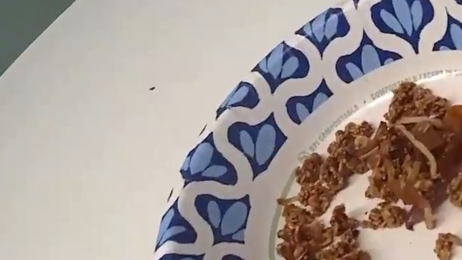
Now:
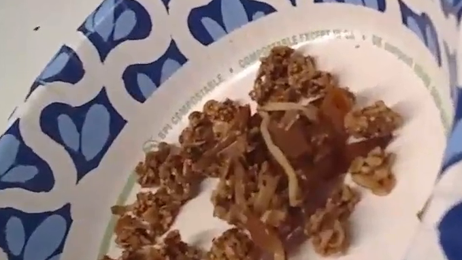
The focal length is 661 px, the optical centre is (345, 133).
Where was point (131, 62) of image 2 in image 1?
[293, 95]
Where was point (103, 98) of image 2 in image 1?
[271, 120]
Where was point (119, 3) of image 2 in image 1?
[286, 51]
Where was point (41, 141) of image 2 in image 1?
[228, 149]
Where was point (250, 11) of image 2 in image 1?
[382, 58]
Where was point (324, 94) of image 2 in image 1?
[444, 111]
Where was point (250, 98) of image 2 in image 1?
[384, 118]
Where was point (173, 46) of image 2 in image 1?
[324, 83]
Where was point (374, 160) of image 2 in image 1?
out of view
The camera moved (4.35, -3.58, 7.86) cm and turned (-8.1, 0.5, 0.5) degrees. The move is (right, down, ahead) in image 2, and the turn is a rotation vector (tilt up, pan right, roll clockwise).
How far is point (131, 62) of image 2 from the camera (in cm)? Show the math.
Same point in image 1: (293, 95)
Lens distortion: small
Without the rotation = (293, 95) rotated by (8.1, -0.5, -0.5) degrees = (285, 0)
Disparity in x = 285 − 131 = 154 px
Pixels from centre = 285 − 345 = -60 px
Depth = (focal length × move right − pixels from centre × move ahead) / disparity = (661 × 4.35 − (-60) × 7.86) / 154 = (2875.35 − (-471.6)) / 154 = 3346.95 / 154 = 21.7 cm
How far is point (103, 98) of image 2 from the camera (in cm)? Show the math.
Same point in image 1: (271, 120)
Lens distortion: small
Without the rotation = (271, 120) rotated by (8.1, -0.5, -0.5) degrees = (264, 26)
Disparity in x = 264 − 103 = 161 px
Pixels from centre = 264 − 345 = -81 px
Depth = (focal length × move right − pixels from centre × move ahead) / disparity = (661 × 4.35 − (-81) × 7.86) / 161 = (2875.35 − (-636.66)) / 161 = 3512.01 / 161 = 21.8 cm
